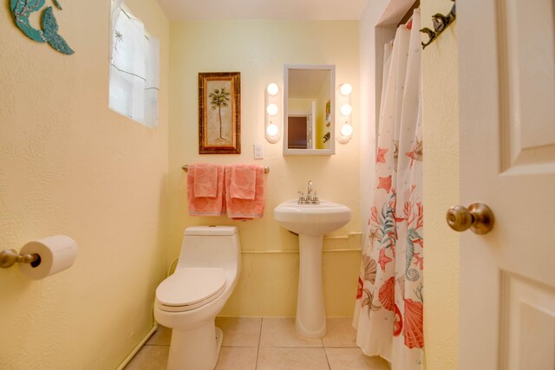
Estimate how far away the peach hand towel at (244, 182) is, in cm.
143.3
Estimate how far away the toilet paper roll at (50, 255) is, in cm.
63.1
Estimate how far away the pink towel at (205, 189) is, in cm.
144.4
